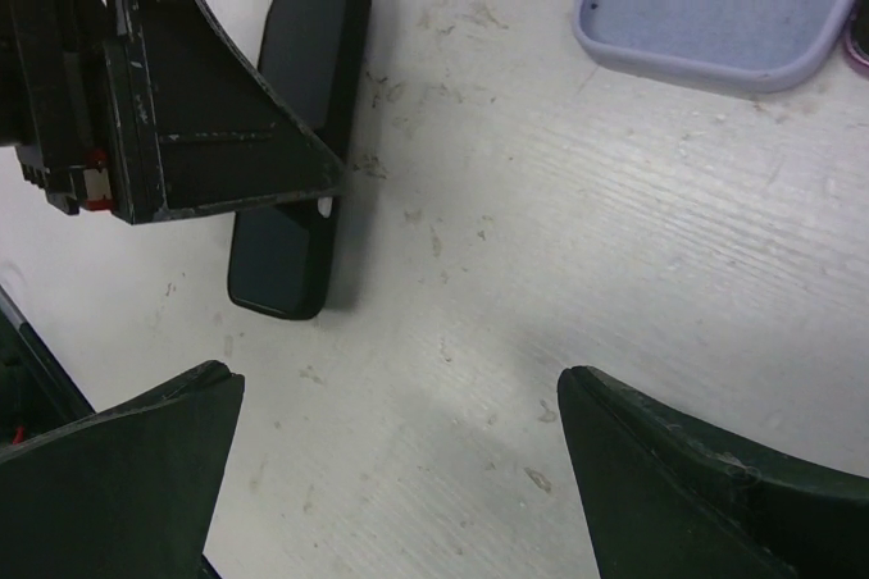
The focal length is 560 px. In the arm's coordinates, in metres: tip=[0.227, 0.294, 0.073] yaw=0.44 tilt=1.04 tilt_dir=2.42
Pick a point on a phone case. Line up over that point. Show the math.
Phone case: pixel (727, 44)
Where the gripper would land: (505, 361)
Offset right in the picture: about 0.075 m
Offset up in the picture: about 0.098 m
Picture right, in the arm's axes = (cos(yaw), sin(yaw)) = (cos(0.44), sin(0.44)) = (0.905, 0.426)
Picture up, in the arm's axes = (-sin(yaw), cos(yaw)) = (-0.426, 0.905)
Move = offset right * picture right + offset up * picture up = 0.075 * (0.905, 0.426) + 0.098 * (-0.426, 0.905) = (0.026, 0.121) m
Target = tip + move = (0.227, 0.294) + (0.026, 0.121) = (0.253, 0.415) m
Length of the move = sqrt(0.026^2 + 0.121^2) = 0.124 m
Lined up to begin with (within 0.02 m)? 0.124 >= 0.02, so no
